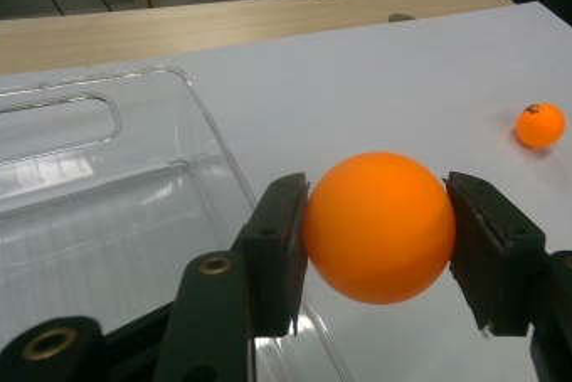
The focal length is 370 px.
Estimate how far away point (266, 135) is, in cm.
27.7
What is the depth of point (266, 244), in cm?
7.1
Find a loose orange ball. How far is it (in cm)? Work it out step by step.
Location: (542, 125)
Endpoints: (523, 110), (555, 142)
Size in pixels = sqrt((555 - 523)^2 + (142 - 110)^2) = 45 px
True size ≈ 4.0 cm
Distance from the camera = focal length * true size / size in pixels = 370 * 4.0 / 45 = 32.9 cm
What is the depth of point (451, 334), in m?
0.220
